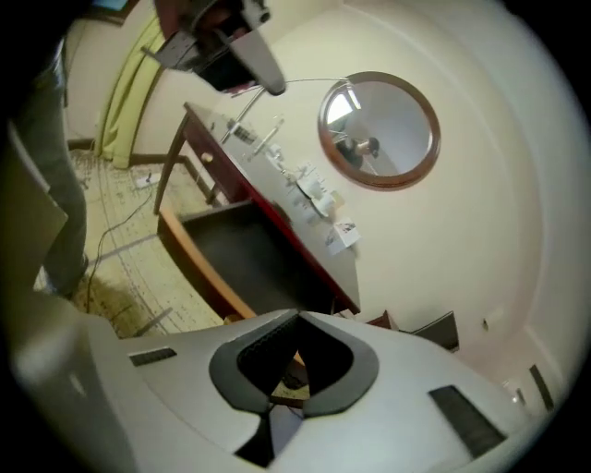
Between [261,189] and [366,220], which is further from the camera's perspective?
[366,220]

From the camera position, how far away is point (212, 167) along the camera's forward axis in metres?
0.435

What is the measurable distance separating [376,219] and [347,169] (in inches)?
14.32

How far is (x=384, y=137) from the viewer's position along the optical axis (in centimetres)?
63.9

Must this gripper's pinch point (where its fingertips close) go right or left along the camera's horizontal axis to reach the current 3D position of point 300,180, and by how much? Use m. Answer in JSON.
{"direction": "right", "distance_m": 0.043}

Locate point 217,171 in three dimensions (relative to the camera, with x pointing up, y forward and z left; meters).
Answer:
(0.247, 0.433, 0.277)

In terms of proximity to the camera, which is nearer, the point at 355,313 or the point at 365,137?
the point at 355,313

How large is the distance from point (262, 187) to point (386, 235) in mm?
824

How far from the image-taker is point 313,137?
0.772m

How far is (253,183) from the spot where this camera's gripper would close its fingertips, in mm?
391

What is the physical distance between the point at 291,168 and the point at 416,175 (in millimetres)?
806

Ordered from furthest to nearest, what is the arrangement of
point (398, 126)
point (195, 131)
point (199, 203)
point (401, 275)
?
1. point (199, 203)
2. point (401, 275)
3. point (398, 126)
4. point (195, 131)

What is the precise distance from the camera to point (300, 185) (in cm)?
78.7

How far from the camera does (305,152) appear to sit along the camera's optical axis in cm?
82.3

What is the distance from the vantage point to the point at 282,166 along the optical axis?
0.776 m

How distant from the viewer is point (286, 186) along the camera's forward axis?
61.7cm

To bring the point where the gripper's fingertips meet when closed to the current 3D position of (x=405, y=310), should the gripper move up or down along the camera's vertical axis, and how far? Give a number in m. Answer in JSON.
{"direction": "down", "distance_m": 0.552}

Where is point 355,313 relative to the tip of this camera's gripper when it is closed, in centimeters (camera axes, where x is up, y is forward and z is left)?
(-20.9, 33.4, -22.1)

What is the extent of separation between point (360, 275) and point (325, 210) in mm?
562

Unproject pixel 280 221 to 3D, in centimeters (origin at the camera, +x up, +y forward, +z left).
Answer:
(5.6, 40.8, 4.3)

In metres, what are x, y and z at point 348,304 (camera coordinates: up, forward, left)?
(-0.220, 0.436, -0.184)

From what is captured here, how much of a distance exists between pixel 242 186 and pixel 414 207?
971 mm

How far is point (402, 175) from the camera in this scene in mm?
675

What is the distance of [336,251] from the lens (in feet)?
2.005

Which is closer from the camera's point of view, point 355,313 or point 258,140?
point 355,313

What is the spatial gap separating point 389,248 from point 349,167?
1.956 ft

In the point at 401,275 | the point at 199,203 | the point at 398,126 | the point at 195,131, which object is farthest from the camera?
the point at 199,203
